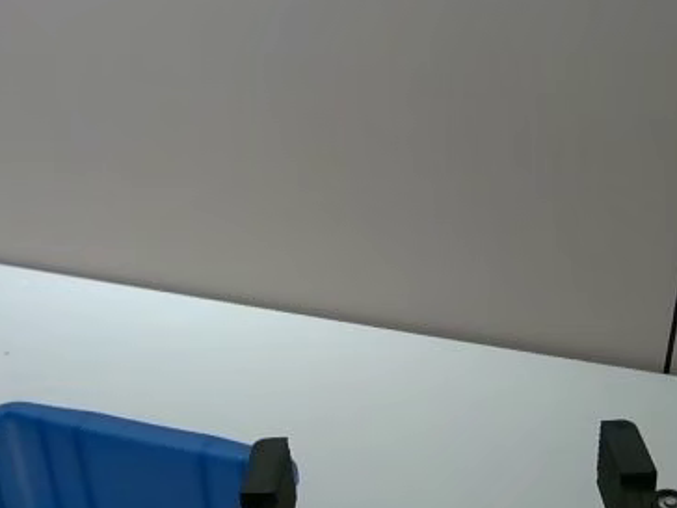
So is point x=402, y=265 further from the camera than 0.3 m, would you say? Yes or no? Yes.
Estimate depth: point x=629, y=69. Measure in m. 0.480
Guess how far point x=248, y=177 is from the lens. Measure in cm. 63.4
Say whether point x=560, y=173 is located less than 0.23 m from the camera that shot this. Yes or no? No.
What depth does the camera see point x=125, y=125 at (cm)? 66.2
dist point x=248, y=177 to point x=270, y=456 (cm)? 48.9
